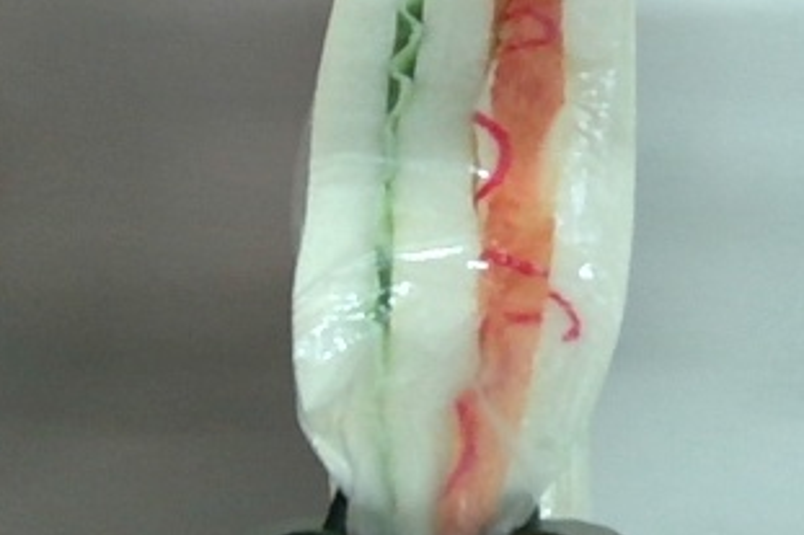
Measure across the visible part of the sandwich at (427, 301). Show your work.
True span ≈ 4.6 cm
Opposite edges: (296, 288), (620, 322)
Apparent span = √((620 - 296)² + (322 - 288)²) = 326 px
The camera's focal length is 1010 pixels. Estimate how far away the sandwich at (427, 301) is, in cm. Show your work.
Distance from the camera = focal length × true span / apparent span = 1010 × 4.6 / 326 = 14.3 cm
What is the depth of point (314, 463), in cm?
32.5
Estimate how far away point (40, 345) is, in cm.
30.7
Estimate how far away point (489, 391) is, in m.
0.135
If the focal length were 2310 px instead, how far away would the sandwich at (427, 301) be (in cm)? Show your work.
Distance from the camera = focal length × true span / apparent span = 2310 × 4.6 / 326 = 32.6 cm
